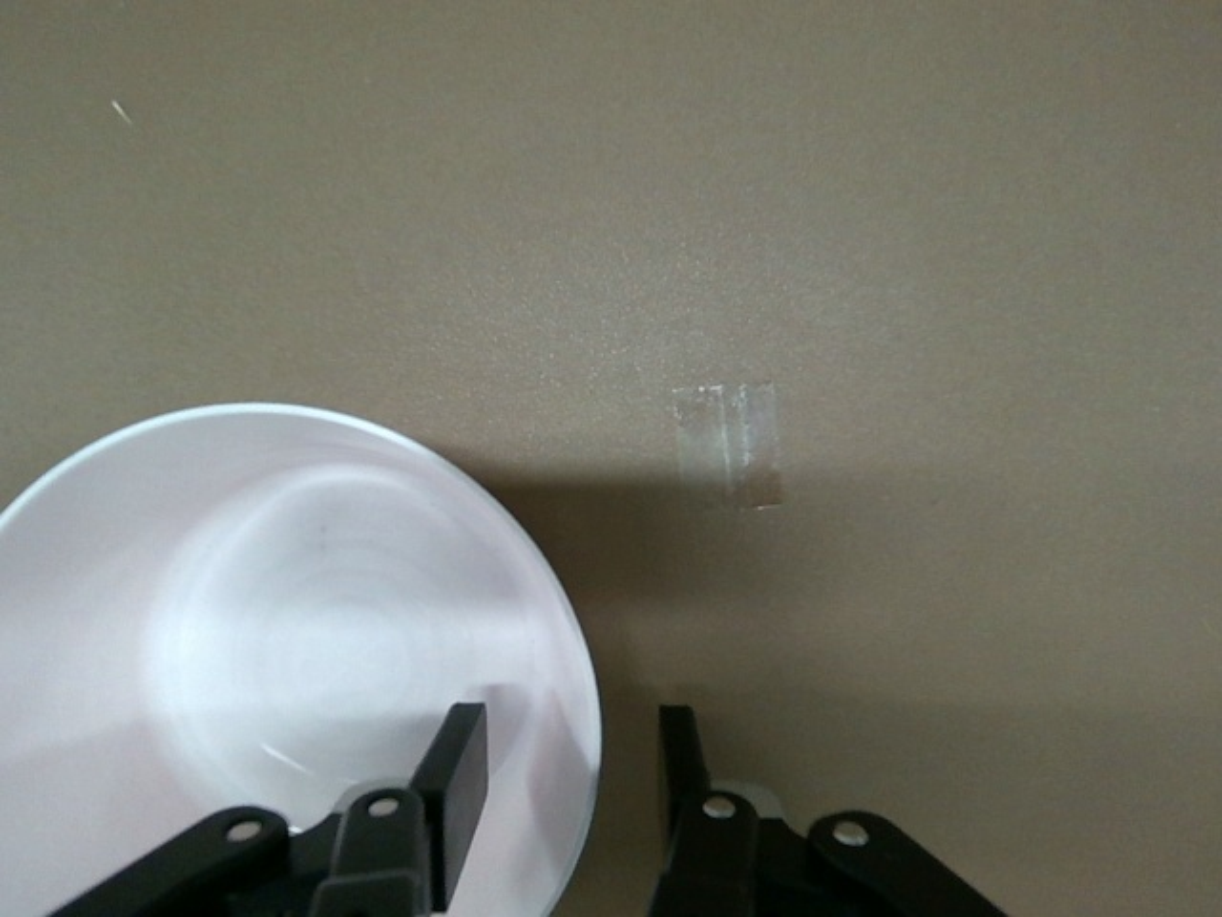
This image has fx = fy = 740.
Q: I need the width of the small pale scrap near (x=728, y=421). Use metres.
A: 0.023 meters
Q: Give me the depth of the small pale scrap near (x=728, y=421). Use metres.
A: 0.171 meters
